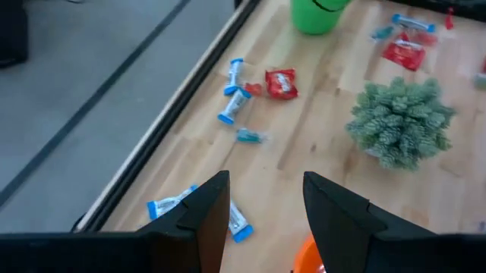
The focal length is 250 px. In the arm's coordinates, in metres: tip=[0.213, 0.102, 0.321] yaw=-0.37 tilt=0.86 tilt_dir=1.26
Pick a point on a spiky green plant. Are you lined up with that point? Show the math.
Spiky green plant: pixel (400, 122)
Spot straight below the gripper: (266, 248)
Error right in the image ≈ 0.197 m
Error up in the image ≈ 0.155 m
Image right, in the arm's axes = (cos(yaw), sin(yaw)) = (cos(-0.37), sin(-0.37)) = (0.932, -0.362)
Image up, in the arm's axes = (-sin(yaw), cos(yaw)) = (0.362, 0.932)
Move = error right * image right + error up * image up = 0.197 * (0.932, -0.362) + 0.155 * (0.362, 0.932) = (0.240, 0.073) m
Target = tip + move = (0.213, 0.102) + (0.240, 0.073) = (0.453, 0.175) m
Distance to move = sqrt(0.240^2 + 0.073^2) = 0.251 m
Lined up (within 0.02 m)? 0.251 >= 0.02, so no
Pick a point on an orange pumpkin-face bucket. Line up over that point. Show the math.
Orange pumpkin-face bucket: pixel (304, 261)
Spot straight below the gripper: (266, 248)
Error right in the image ≈ 0.041 m
Error up in the image ≈ -0.024 m
Image right, in the arm's axes = (cos(yaw), sin(yaw)) = (cos(-0.37), sin(-0.37)) = (0.932, -0.362)
Image up, in the arm's axes = (-sin(yaw), cos(yaw)) = (0.362, 0.932)
Move = error right * image right + error up * image up = 0.041 * (0.932, -0.362) + (-0.024) * (0.362, 0.932) = (0.030, -0.037) m
Target = tip + move = (0.213, 0.102) + (0.030, -0.037) = (0.243, 0.065) m
Distance to move = sqrt(0.030^2 + (-0.037)^2) = 0.048 m
Lined up to begin with (within 0.02 m)? 0.048 >= 0.02, so no
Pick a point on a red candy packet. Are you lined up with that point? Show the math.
Red candy packet: pixel (279, 78)
Spot straight below the gripper: (266, 248)
Error right in the image ≈ 0.039 m
Error up in the image ≈ 0.331 m
Image right, in the arm's axes = (cos(yaw), sin(yaw)) = (cos(-0.37), sin(-0.37)) = (0.932, -0.362)
Image up, in the arm's axes = (-sin(yaw), cos(yaw)) = (0.362, 0.932)
Move = error right * image right + error up * image up = 0.039 * (0.932, -0.362) + 0.331 * (0.362, 0.932) = (0.156, 0.294) m
Target = tip + move = (0.213, 0.102) + (0.156, 0.294) = (0.369, 0.396) m
Distance to move = sqrt(0.156^2 + 0.294^2) = 0.333 m
Lined up (within 0.02 m)? 0.333 >= 0.02, so no
